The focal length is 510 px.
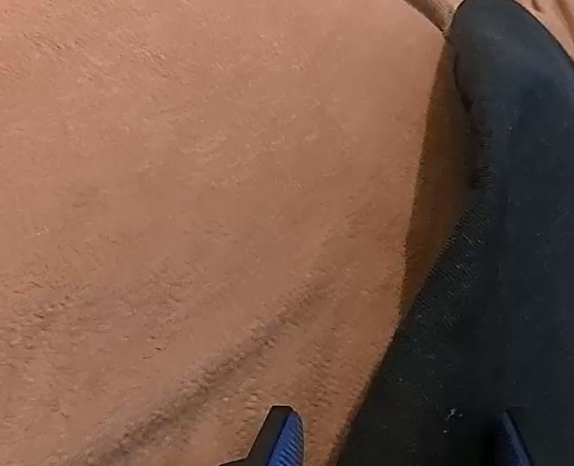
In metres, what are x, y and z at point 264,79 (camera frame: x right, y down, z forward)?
(-0.009, -0.050, 0.162)

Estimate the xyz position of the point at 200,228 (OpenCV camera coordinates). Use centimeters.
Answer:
(-2.2, -0.1, 12.7)

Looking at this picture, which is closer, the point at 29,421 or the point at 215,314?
the point at 29,421

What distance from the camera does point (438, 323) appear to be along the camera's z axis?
0.428ft

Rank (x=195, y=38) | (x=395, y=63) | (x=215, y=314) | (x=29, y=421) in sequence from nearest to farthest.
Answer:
(x=29, y=421)
(x=215, y=314)
(x=195, y=38)
(x=395, y=63)

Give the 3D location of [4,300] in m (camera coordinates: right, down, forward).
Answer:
(-0.061, 0.012, 0.097)

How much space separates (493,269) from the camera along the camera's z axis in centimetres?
14.3

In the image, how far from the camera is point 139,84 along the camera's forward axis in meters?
0.14

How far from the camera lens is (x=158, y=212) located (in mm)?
124

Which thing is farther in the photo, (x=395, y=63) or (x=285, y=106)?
(x=395, y=63)

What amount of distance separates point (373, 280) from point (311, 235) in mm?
22

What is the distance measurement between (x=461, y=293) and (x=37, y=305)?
109 millimetres

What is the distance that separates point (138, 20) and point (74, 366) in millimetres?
106

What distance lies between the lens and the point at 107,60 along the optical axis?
13.7 cm

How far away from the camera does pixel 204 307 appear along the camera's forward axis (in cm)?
11.8

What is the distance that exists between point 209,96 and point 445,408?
11.0 centimetres

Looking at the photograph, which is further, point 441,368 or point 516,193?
point 516,193

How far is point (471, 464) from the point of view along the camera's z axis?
11.6 centimetres

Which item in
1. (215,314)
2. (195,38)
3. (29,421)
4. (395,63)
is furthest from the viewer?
(395,63)

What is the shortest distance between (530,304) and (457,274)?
1.10 inches

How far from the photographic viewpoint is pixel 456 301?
0.13 metres

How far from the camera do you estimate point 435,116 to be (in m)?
0.20
